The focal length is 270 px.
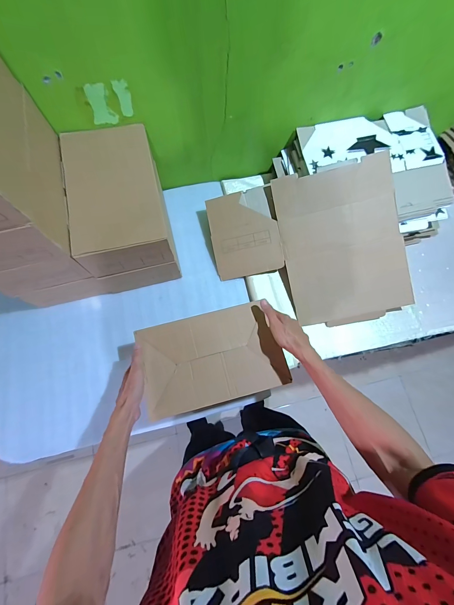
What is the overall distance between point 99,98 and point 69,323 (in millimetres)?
542

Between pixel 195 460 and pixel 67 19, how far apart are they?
2.801ft

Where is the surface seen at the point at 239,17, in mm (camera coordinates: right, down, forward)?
(23, -529, 494)

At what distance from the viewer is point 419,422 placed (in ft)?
4.606

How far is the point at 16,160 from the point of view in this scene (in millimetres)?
429

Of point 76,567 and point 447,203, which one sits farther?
point 447,203

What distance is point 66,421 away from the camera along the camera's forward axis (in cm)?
65.3

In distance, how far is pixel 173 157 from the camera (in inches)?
29.79

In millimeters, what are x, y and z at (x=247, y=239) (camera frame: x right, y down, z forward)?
(58, -178, 756)

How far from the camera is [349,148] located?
29.12 inches

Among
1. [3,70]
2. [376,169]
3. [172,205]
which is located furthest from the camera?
[172,205]

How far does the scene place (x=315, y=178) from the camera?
2.339 feet

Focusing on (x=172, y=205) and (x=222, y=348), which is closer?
(x=222, y=348)

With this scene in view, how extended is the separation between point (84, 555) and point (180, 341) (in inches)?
14.11

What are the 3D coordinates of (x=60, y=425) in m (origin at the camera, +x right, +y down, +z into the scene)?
(-0.407, 0.300, 0.652)

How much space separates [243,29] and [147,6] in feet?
0.592

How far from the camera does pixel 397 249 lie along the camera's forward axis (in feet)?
2.332

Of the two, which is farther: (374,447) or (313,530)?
(374,447)

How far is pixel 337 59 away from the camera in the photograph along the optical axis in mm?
597

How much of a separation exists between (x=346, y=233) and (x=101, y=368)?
2.424 ft

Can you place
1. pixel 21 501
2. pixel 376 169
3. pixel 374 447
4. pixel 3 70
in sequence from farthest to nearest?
pixel 21 501 > pixel 376 169 > pixel 3 70 > pixel 374 447

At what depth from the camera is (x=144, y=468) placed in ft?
4.361

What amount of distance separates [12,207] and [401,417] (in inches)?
69.69
